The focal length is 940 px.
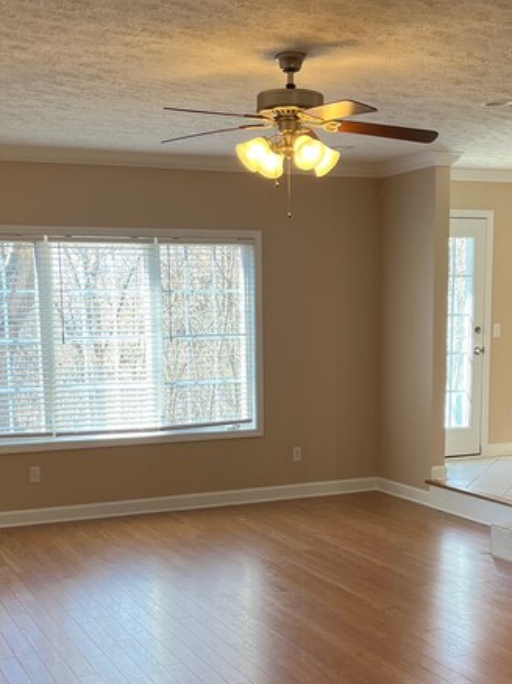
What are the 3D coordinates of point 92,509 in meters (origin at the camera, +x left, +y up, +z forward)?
(1.26, -1.29, 7.20)

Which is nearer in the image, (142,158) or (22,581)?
(22,581)

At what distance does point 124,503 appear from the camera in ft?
23.9

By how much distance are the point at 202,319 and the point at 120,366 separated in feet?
2.46

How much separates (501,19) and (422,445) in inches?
168

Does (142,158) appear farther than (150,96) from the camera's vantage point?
Yes

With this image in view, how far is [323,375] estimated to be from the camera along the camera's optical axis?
7992 mm

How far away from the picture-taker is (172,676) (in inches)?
156

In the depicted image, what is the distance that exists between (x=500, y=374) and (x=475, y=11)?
552cm

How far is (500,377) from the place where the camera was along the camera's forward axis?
8861 millimetres

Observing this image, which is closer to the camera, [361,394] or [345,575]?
[345,575]

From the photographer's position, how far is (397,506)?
7.50 meters

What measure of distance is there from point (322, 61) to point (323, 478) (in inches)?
168

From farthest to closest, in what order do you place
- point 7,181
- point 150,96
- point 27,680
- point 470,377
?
point 470,377, point 7,181, point 150,96, point 27,680

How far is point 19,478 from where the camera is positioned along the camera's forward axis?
696 cm

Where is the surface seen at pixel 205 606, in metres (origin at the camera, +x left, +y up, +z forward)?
(0.27, -1.42, 4.95)

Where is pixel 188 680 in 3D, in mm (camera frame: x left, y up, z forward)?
(293, -1448, 3918)

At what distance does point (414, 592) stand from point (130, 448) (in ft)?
9.50

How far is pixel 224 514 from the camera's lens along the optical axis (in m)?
7.29

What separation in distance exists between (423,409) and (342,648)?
11.6 feet

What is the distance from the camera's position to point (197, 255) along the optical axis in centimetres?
754

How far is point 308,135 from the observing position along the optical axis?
4.38 meters

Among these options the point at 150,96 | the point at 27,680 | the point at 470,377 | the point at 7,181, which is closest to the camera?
the point at 27,680
